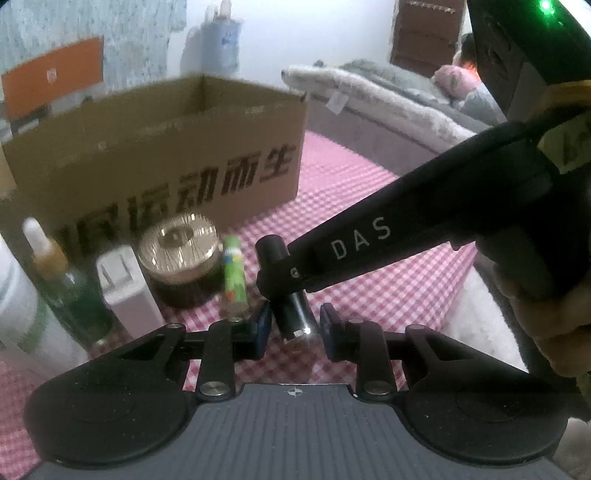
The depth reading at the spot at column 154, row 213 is 178 millimetres.
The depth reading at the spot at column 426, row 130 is 493 millimetres.
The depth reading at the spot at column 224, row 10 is 1163 millimetres.
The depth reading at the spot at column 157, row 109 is 303 millimetres.
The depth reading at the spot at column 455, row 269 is 228 millimetres.
